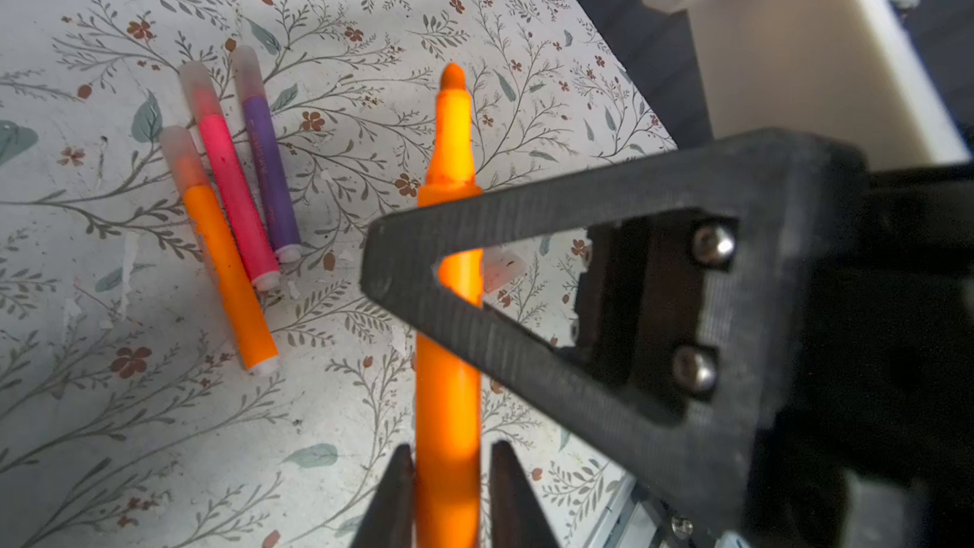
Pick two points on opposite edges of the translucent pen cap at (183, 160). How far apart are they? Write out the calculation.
True size ≈ 3.6 cm
Edge pixels: (170, 126), (193, 186)
Size in pixels = √((193 - 170)² + (186 - 126)²) = 64 px
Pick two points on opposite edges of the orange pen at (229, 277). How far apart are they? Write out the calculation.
True size ≈ 13.6 cm
Edge pixels: (172, 125), (267, 375)
Size in pixels = √((267 - 172)² + (375 - 125)²) = 267 px
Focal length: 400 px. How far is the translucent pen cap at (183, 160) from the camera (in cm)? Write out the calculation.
Distance from the camera = focal length · true size / size in pixels = 400 · 3.6 / 64 = 22.5 cm
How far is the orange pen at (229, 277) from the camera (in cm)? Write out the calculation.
Distance from the camera = focal length · true size / size in pixels = 400 · 13.6 / 267 = 20.4 cm
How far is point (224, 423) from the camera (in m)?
0.192
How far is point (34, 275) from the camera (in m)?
0.179
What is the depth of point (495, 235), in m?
0.080
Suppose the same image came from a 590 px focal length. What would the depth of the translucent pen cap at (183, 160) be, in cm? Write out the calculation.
Distance from the camera = focal length · true size / size in pixels = 590 · 3.6 / 64 = 33.2 cm
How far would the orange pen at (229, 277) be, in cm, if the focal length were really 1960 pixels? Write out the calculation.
Distance from the camera = focal length · true size / size in pixels = 1960 · 13.6 / 267 = 99.8 cm
